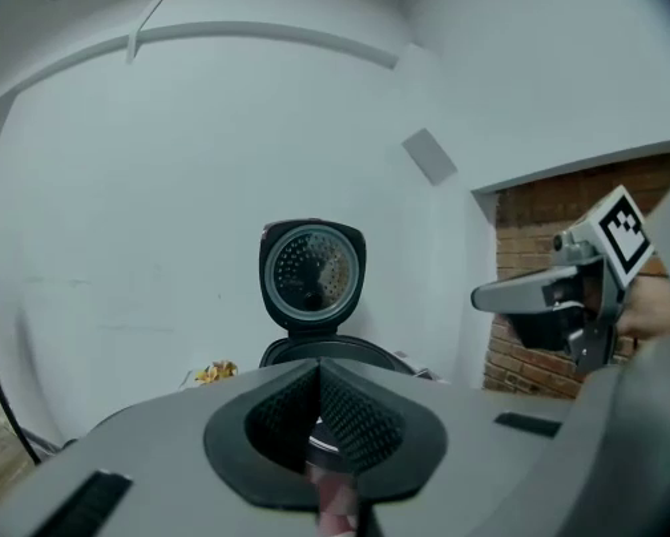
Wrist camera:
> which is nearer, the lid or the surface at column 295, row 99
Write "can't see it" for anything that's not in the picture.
the lid
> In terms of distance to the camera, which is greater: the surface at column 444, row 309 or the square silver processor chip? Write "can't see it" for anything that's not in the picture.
can't see it
